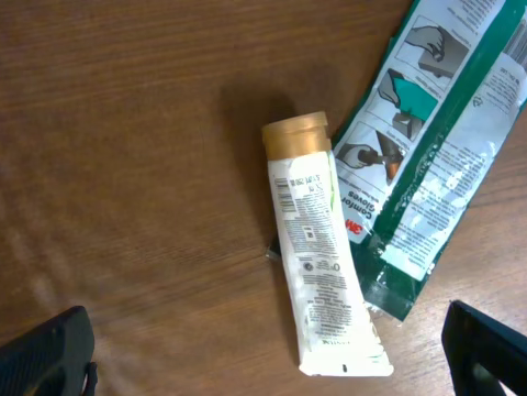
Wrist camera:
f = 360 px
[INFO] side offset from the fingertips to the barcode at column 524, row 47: 8.3 inches to the right
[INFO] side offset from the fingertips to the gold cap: 0.7 inches to the right
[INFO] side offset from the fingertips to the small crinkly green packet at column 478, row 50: 6.7 inches to the right
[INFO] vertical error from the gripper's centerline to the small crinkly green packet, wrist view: 2.1 inches up
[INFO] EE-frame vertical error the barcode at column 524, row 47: 2.2 inches up
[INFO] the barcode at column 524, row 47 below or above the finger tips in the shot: above
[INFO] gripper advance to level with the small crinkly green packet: 9.5 inches
